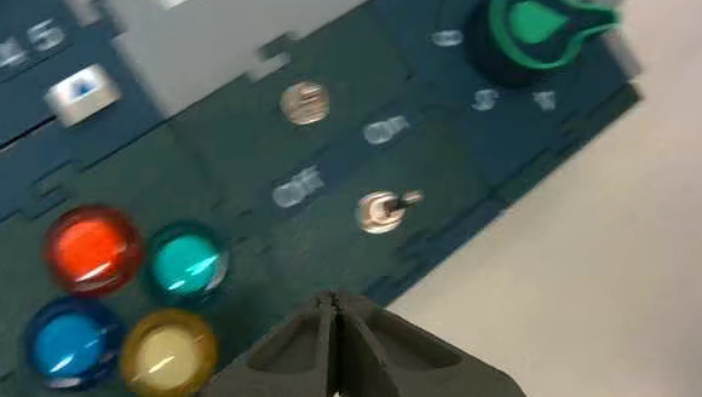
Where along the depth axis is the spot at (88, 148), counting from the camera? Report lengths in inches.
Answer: around 7.4 in
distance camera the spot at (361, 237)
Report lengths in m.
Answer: around 0.218 m
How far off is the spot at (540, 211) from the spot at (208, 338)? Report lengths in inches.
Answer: around 9.2 in
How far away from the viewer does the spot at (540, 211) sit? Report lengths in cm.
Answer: around 34.2 cm
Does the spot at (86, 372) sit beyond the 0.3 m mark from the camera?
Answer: no
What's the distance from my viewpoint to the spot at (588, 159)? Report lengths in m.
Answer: around 0.360 m
